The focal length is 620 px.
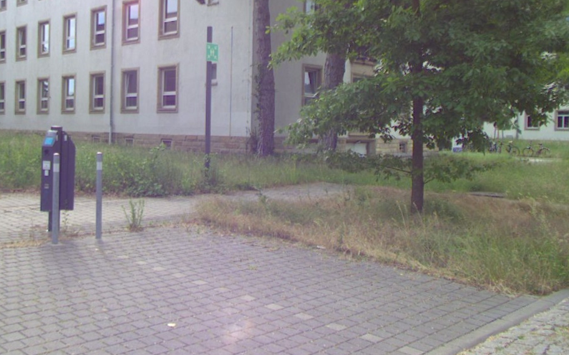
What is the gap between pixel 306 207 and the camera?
35.3ft

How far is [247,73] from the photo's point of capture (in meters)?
25.6

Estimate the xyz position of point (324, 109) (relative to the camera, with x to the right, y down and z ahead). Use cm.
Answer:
(55, -95, 921)

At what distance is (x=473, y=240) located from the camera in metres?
7.89

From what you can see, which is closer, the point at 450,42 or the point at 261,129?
the point at 450,42

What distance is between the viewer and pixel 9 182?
11340 mm

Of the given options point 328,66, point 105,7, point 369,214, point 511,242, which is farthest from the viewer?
point 105,7

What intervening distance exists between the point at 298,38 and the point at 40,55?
99.2 ft

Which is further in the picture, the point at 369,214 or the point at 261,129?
the point at 261,129

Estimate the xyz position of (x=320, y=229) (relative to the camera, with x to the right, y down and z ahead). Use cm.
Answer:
(45, 65, 852)

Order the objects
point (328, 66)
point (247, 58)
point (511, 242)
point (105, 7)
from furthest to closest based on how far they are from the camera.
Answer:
point (105, 7), point (247, 58), point (328, 66), point (511, 242)

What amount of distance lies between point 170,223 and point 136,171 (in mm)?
3664

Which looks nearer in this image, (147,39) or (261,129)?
(261,129)

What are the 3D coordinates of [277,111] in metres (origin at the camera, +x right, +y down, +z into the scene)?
(-0.36, -2.72, 26.85)

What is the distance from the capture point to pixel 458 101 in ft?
29.6

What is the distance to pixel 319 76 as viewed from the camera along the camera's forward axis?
96.1 ft

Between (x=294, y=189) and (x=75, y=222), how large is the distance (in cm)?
683

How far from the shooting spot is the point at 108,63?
104 ft

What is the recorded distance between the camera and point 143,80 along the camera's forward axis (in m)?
29.9

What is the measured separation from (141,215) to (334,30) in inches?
162

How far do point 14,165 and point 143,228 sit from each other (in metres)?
4.97

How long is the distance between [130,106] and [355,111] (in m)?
22.6

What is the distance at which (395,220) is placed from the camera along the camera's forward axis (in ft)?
32.3
